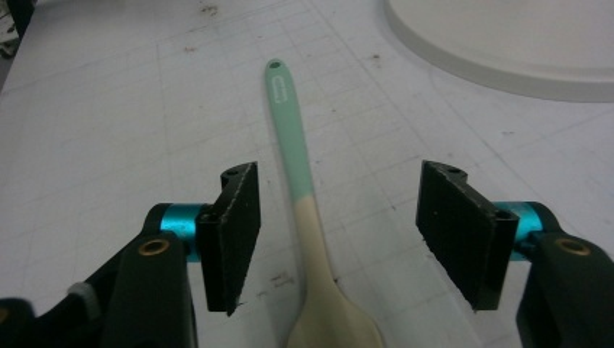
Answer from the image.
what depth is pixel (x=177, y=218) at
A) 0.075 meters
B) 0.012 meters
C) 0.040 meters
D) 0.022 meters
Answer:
A) 0.075 meters
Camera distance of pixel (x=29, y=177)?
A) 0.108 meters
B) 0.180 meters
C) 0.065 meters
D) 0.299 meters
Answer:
B) 0.180 meters
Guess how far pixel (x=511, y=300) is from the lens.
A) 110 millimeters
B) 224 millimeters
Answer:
A) 110 millimeters
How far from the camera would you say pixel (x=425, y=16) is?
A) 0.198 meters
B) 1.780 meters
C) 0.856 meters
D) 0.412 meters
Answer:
A) 0.198 meters
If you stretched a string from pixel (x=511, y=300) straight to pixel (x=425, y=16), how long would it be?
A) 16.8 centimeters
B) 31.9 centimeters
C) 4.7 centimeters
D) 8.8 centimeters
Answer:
A) 16.8 centimeters
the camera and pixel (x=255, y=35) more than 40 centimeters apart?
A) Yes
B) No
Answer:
B) No
